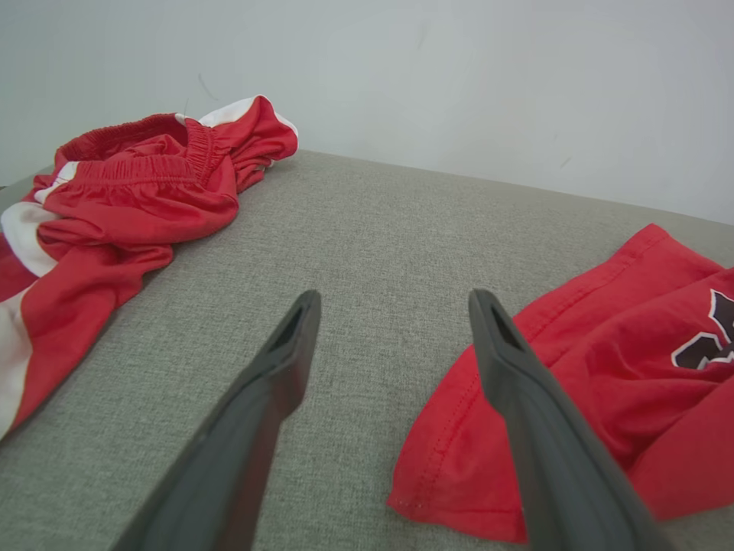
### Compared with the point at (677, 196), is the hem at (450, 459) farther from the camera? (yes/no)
no

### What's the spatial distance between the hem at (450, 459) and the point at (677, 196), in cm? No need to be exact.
68

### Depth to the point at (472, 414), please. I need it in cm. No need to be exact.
16

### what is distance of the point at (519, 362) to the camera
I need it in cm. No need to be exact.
8

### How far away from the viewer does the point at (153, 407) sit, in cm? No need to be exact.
16

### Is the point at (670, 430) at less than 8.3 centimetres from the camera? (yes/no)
no

